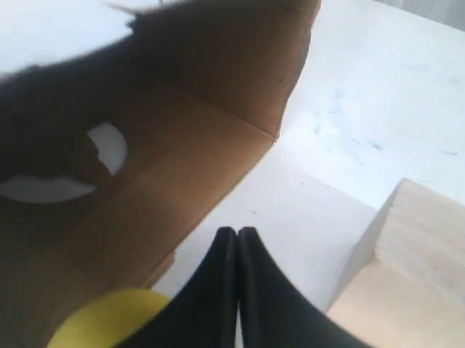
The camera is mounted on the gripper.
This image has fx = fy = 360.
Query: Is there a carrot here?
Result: No, there isn't.
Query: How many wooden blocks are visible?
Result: One.
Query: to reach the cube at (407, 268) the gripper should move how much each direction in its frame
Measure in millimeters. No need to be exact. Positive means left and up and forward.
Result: -69, -21, 20
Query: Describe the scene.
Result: A brown, open structure that looks like a cardboard box stands on a white surface, with a pale rounded shape inside it. A light wooden block is at the right, and part of a yellow rounded object shows at the bottom left. The dark gripper reaches in from the bottom edge.
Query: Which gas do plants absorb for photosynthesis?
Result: Carbon dioxide.
